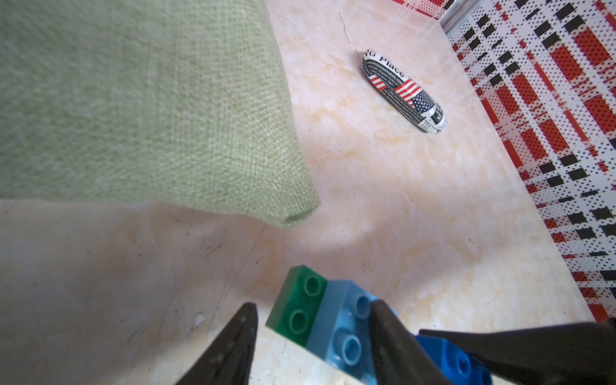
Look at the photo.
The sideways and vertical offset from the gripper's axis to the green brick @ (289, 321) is 1.0 cm to the left and 0.8 cm down.
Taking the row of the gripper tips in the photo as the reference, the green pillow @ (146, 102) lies above it.
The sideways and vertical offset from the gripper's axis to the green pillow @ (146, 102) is 5.0 cm to the left and 8.1 cm up.
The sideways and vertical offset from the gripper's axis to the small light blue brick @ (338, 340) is 1.1 cm to the right and 0.4 cm down.
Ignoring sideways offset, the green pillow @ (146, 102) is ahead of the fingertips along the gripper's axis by 0.8 cm.
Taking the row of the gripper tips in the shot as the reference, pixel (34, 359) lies below it.
